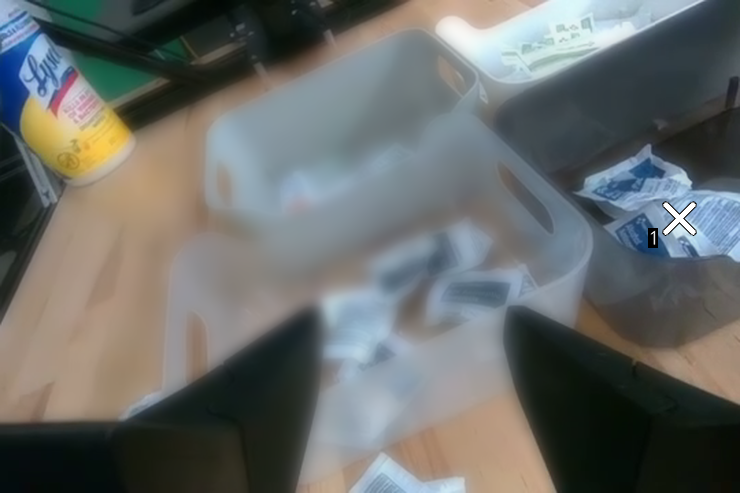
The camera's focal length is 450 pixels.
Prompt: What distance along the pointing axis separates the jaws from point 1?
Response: 4.6 in or so.

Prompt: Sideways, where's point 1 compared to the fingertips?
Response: For point 1: 5.5 in to the right.

